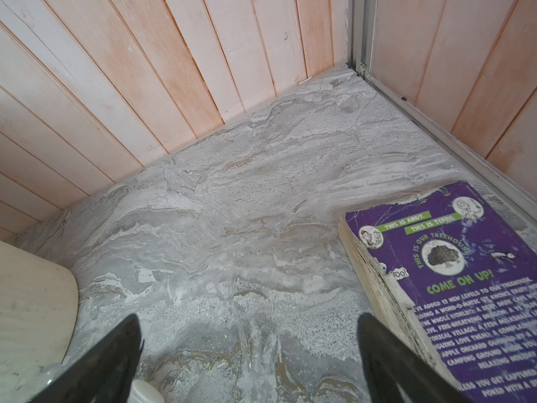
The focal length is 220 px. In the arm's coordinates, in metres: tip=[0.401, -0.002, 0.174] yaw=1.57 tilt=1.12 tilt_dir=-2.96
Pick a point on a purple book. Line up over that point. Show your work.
Purple book: pixel (501, 318)
Where the gripper would land: (305, 350)
Error right in the image ~ 0.148 m
Error up in the image ~ 0.013 m
Image right, in the arm's axes = (cos(yaw), sin(yaw)) = (cos(1.57), sin(1.57)) = (0.001, 1.000)
Image up, in the arm's axes = (-sin(yaw), cos(yaw)) = (-1.000, 0.001)
Move = error right * image right + error up * image up = 0.148 * (0.001, 1.000) + 0.013 * (-1.000, 0.001) = (-0.013, 0.148) m
Target = tip + move = (0.401, -0.002) + (-0.013, 0.148) = (0.388, 0.146) m
Distance to move = sqrt((-0.013)**2 + 0.148**2) = 0.149 m
Already lined up (within 0.02 m)? 0.149 >= 0.02, so no
